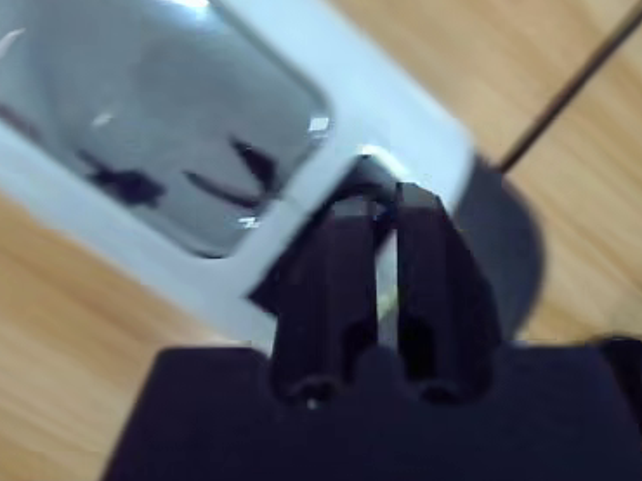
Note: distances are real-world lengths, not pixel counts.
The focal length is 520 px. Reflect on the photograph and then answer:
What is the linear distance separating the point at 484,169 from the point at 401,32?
0.617ft

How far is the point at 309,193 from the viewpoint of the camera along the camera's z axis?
12.7 centimetres

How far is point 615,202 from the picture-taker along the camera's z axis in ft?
1.203

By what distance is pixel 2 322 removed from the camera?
0.349 metres

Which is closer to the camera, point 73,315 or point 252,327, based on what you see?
point 252,327

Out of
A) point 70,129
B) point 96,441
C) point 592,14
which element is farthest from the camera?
point 96,441

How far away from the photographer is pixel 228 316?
0.459 feet

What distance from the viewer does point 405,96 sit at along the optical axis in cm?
14.0

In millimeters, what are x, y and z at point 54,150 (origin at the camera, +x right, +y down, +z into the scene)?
(-61, -21, 125)

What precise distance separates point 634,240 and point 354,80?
1.112 ft

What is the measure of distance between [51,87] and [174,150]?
0.029 meters

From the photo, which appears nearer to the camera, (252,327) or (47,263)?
(252,327)

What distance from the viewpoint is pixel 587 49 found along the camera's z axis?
1.123ft

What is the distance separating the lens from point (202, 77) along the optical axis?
0.399 ft

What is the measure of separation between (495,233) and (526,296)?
0.029 metres

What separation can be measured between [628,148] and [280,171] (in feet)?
1.107

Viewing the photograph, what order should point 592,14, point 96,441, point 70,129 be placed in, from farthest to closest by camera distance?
1. point 96,441
2. point 592,14
3. point 70,129

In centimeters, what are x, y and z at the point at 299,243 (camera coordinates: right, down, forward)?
(-0.5, 0.1, 12.9)

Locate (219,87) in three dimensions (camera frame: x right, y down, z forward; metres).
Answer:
(-0.023, -0.036, 0.122)

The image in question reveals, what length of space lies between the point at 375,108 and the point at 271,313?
60 millimetres

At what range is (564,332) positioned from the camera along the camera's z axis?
386mm

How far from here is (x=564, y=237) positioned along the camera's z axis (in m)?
0.369

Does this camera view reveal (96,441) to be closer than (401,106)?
No
